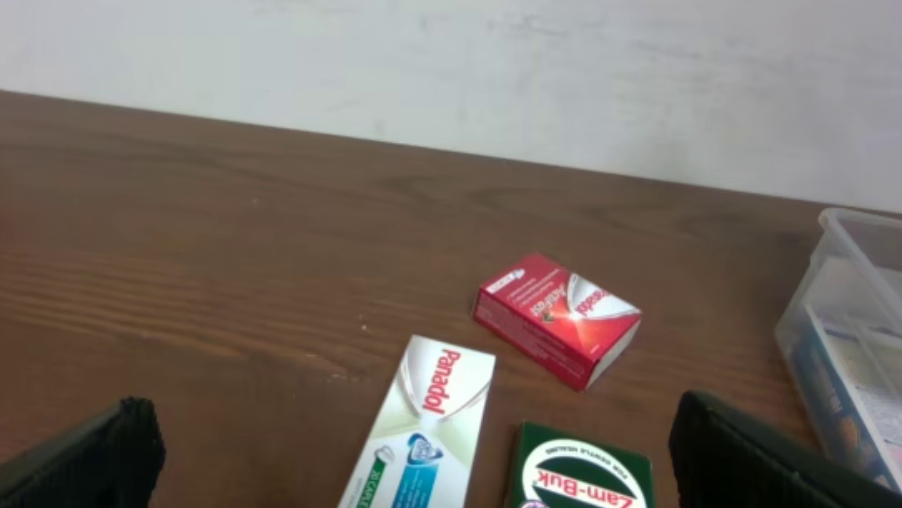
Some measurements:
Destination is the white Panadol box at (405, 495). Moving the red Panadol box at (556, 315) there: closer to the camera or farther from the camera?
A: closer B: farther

A: closer

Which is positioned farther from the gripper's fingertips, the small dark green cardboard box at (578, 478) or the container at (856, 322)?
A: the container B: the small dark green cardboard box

A: the container

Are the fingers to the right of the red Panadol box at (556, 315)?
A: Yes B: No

B: No

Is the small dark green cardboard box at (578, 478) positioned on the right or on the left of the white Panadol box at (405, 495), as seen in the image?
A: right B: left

A: right

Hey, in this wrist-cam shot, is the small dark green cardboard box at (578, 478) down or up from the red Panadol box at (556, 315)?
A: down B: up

A: down

